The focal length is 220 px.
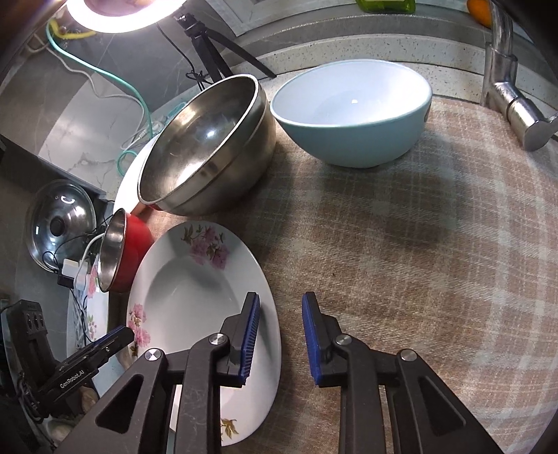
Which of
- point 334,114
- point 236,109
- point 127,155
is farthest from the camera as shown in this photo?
point 127,155

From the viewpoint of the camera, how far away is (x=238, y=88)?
16.1 centimetres

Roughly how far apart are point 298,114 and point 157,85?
0.53 meters

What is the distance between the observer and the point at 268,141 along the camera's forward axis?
0.15m

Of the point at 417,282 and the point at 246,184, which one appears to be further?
the point at 246,184

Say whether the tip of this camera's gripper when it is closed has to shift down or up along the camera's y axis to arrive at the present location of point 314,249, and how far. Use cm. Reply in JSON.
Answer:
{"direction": "up", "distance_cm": 3.2}

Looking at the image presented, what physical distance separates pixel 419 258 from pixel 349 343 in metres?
0.08

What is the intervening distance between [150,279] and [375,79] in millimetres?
279

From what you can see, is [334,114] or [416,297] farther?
[334,114]

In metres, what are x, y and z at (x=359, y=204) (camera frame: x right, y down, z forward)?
(0.055, -0.027, 0.140)

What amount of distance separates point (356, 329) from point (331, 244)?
5.8 centimetres

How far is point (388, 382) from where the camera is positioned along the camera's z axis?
60mm

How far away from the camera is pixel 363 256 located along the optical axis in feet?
0.43

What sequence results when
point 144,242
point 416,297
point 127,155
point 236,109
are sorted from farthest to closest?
point 127,155, point 144,242, point 236,109, point 416,297

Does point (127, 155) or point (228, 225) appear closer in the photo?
point (228, 225)

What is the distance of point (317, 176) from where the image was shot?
0.16 m

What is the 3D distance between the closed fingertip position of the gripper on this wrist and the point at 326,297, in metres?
0.03

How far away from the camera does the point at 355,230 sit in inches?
5.38

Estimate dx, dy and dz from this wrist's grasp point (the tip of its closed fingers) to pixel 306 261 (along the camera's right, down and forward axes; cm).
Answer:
(1.7, -2.4, 1.6)

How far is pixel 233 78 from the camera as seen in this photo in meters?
0.16

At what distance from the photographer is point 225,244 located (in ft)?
0.51

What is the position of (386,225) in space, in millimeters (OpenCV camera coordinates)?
(69, -11, 128)

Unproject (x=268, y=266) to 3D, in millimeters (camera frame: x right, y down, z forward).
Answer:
(-9, 18, 158)

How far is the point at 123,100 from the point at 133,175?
13.95 inches

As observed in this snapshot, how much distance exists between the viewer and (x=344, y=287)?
0.13m

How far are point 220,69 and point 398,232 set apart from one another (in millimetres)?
404

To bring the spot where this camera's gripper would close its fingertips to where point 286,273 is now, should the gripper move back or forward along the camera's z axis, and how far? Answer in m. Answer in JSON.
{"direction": "forward", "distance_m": 0.021}
